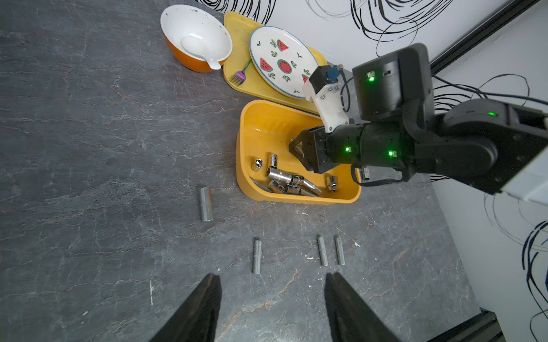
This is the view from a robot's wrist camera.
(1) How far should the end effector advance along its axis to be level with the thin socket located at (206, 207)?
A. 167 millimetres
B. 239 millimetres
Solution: A
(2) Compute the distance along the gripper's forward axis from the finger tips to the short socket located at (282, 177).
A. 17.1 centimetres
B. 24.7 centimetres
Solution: B
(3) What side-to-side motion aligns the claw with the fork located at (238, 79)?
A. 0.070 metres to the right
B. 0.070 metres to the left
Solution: B
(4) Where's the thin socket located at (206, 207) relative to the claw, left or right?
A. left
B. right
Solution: A
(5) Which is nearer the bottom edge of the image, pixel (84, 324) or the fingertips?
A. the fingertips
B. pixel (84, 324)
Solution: B
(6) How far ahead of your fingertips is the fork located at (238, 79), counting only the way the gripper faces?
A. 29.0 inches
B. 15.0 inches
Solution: B
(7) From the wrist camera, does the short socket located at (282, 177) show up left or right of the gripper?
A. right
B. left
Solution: A
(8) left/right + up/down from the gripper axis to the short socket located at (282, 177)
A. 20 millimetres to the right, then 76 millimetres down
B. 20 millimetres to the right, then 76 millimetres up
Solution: A
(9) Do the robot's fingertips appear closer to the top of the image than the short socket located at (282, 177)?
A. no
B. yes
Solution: A
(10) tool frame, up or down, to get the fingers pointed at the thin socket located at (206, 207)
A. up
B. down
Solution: B
